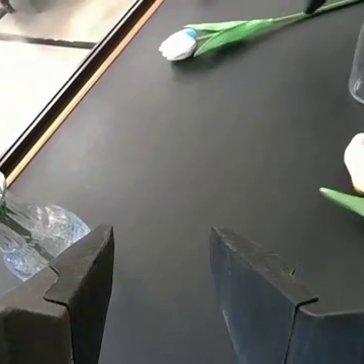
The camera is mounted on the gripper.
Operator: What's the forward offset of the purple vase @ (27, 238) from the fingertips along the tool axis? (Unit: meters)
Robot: 0.122 m.
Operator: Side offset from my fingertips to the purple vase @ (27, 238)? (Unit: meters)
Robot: 0.092 m left.
